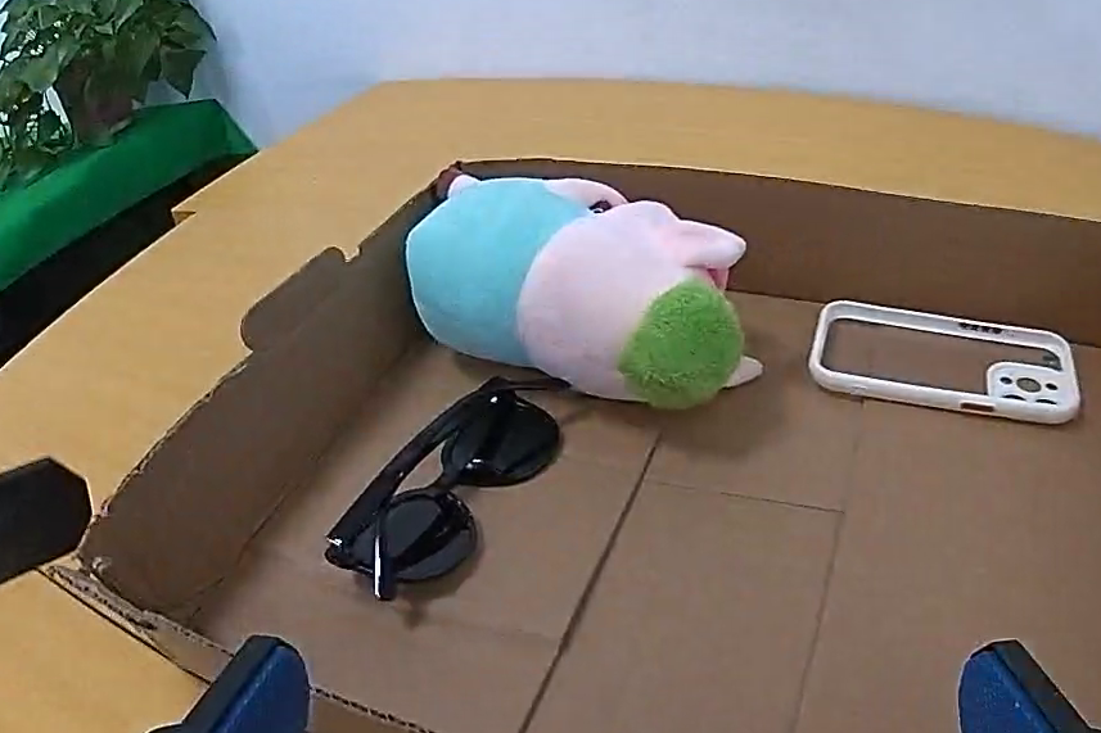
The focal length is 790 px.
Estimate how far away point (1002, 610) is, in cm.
30.0
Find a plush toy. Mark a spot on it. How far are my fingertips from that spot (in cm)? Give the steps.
Where the fingertips would meet: at (639, 626), depth ≈ 12.9 cm
Plush toy: at (583, 285), depth ≈ 36.6 cm
Ahead = object depth − fingertip depth = 36.6 − 12.9 = 23.7 cm
Right of the fingertips ≈ -2.4 cm
Down from the fingertips ≈ -9.4 cm
Total distance = √(ahead² + right² + down²) = √(23.7² + (-2.4)² + (-9.4)²) = 25.6 cm
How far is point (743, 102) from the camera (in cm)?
81.3
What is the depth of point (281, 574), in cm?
33.7
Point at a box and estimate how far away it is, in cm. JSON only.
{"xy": [705, 638], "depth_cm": 30.4}
